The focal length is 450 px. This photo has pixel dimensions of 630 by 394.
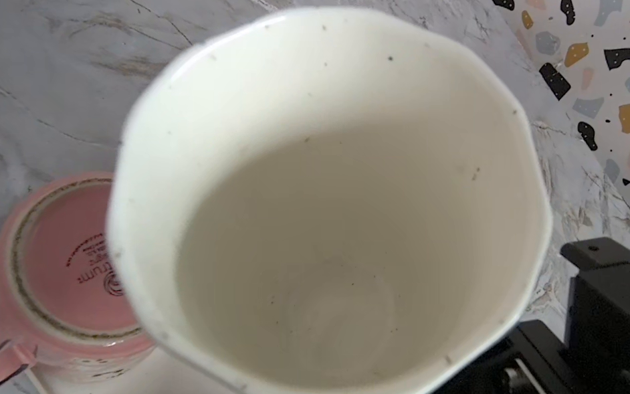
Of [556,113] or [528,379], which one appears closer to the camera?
[528,379]

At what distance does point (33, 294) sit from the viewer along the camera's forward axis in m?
0.200

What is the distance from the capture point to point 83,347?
20.1cm

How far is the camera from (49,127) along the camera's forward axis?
1.146 feet

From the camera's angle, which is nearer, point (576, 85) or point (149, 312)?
point (149, 312)

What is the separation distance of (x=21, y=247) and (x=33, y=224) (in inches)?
0.41

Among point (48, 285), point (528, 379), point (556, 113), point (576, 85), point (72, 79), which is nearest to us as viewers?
point (528, 379)

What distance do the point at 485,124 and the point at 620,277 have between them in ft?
0.169

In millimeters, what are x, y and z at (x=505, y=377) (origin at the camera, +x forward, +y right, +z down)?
(121, 55, 49)

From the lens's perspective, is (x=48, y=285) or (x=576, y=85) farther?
(x=576, y=85)

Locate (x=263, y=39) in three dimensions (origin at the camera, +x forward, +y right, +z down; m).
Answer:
(0.103, -0.011, -0.032)

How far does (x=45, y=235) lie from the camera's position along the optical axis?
0.213 m

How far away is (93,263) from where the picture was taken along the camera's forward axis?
22.0cm

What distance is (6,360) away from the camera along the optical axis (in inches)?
10.64

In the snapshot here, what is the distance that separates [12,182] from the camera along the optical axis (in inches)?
12.85

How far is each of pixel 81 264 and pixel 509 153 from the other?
19.6 cm

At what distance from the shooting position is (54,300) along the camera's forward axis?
20.3 cm

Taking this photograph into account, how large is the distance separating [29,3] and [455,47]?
386 millimetres

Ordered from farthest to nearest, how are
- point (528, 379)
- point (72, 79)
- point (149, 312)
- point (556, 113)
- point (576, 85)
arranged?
point (576, 85)
point (556, 113)
point (72, 79)
point (528, 379)
point (149, 312)

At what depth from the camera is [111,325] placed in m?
0.209

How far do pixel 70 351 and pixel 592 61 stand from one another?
747 mm

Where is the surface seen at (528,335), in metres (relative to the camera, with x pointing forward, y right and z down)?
(0.126, 0.064, 0.039)

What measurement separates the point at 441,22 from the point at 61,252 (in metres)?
0.525
